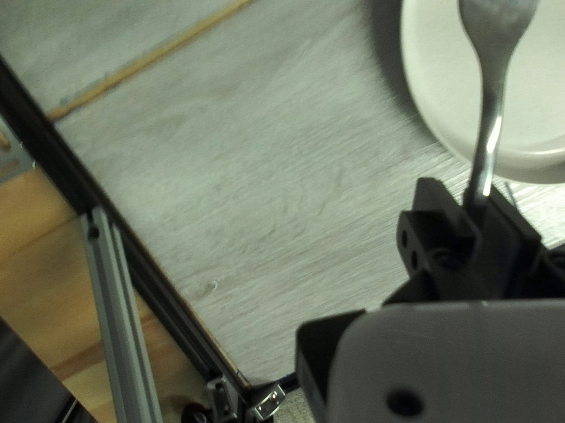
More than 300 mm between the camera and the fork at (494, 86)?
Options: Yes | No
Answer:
No
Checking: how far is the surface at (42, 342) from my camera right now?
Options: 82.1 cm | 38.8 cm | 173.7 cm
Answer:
38.8 cm
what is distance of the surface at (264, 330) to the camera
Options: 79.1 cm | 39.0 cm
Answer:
39.0 cm
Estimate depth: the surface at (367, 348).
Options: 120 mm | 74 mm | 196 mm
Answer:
74 mm
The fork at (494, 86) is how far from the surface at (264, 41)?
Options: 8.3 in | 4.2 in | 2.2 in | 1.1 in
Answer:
8.3 in
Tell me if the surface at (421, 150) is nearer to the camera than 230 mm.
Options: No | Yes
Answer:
No
